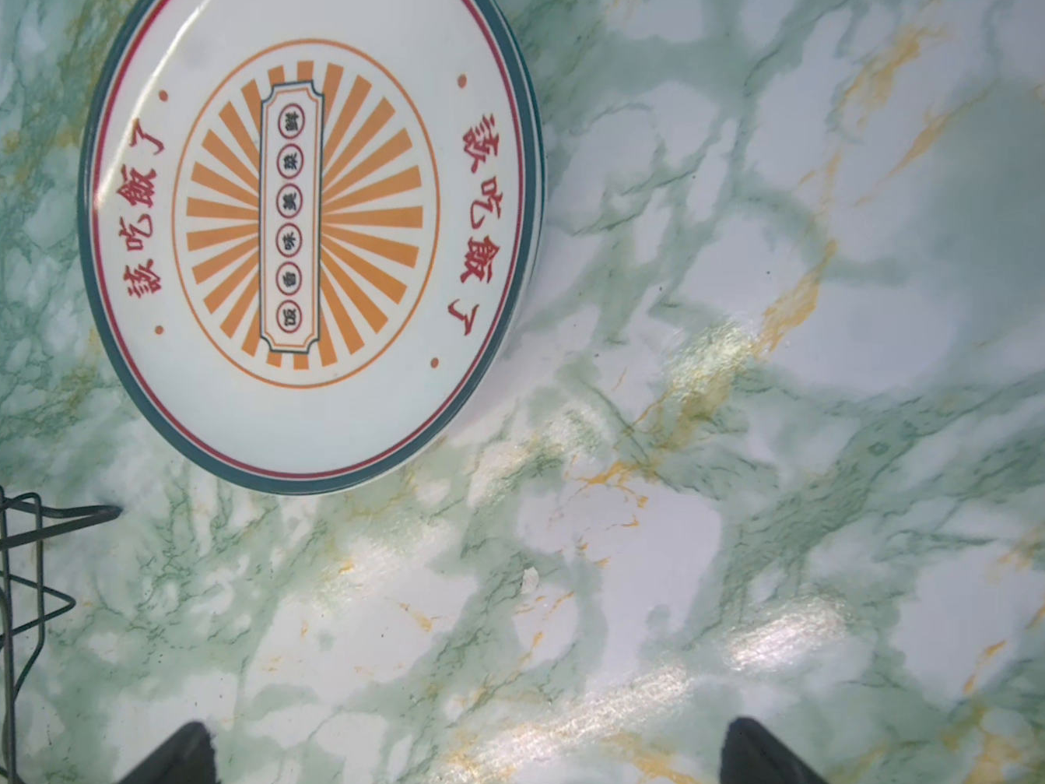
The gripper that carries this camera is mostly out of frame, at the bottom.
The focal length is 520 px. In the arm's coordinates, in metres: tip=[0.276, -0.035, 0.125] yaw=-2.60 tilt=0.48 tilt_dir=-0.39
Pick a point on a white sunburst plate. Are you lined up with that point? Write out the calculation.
White sunburst plate: pixel (312, 150)
Spot straight below the gripper: (547, 563)
Offset right in the image ~ -0.079 m
Offset up in the image ~ 0.142 m
Image right, in the arm's axes = (cos(yaw), sin(yaw)) = (cos(-2.60), sin(-2.60)) = (-0.857, -0.516)
Image up, in the arm's axes = (-sin(yaw), cos(yaw)) = (0.516, -0.857)
Move = offset right * image right + offset up * image up = -0.079 * (-0.857, -0.516) + 0.142 * (0.516, -0.857) = (0.141, -0.081) m
Target = tip + move = (0.276, -0.035) + (0.141, -0.081) = (0.417, -0.116) m
Distance to move = sqrt(0.141**2 + (-0.081)**2) = 0.163 m
Lined up (within 0.02 m)? 0.163 >= 0.02, so no
